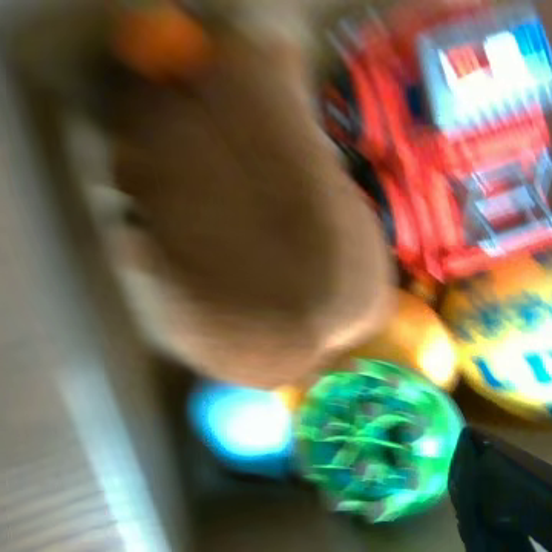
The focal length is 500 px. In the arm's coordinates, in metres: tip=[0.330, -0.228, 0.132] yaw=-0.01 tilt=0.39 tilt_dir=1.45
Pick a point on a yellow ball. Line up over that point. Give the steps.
Yellow ball: at (548, 319)
Where the gripper would land: (189, 328)
Error right in the image ~ 0.124 m
Error up in the image ~ 0.014 m
Image right, in the arm's axes = (cos(yaw), sin(yaw)) = (cos(-0.01), sin(-0.01)) = (1.000, -0.010)
Image up, in the arm's axes = (-sin(yaw), cos(yaw)) = (0.010, 1.000)
Move = error right * image right + error up * image up = 0.124 * (1.000, -0.010) + 0.014 * (0.010, 1.000) = (0.124, 0.013) m
Goal = tip + move = (0.330, -0.228) + (0.124, 0.013) = (0.454, -0.215) m
Length of the move = sqrt(0.124**2 + 0.013**2) = 0.125 m
Lined up before moving (within 0.02 m)? 0.125 >= 0.02, so no
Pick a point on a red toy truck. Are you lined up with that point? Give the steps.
Red toy truck: at (445, 89)
Where the gripper would land: (189, 328)
Error right in the image ~ 0.084 m
Error up in the image ~ 0.093 m
Image right, in the arm's axes = (cos(yaw), sin(yaw)) = (cos(-0.01), sin(-0.01)) = (1.000, -0.010)
Image up, in the arm's axes = (-sin(yaw), cos(yaw)) = (0.010, 1.000)
Move = error right * image right + error up * image up = 0.084 * (1.000, -0.010) + 0.093 * (0.010, 1.000) = (0.085, 0.092) m
Goal = tip + move = (0.330, -0.228) + (0.085, 0.092) = (0.415, -0.136) m
Length of the move = sqrt(0.085**2 + 0.092**2) = 0.125 m
Lined up (within 0.02 m)? 0.125 >= 0.02, so no
